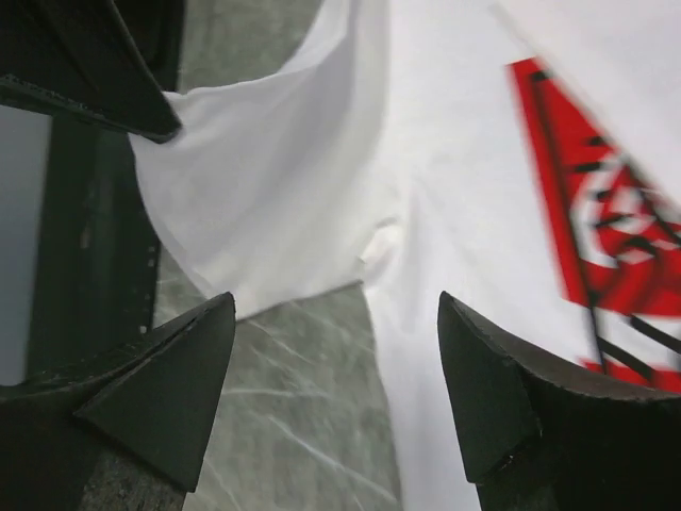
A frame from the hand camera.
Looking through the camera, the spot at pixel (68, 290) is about 0.345 m away.
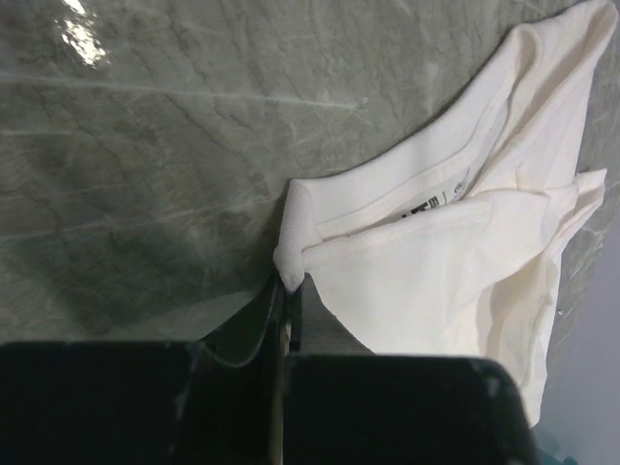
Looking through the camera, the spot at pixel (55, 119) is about 0.089 m away.
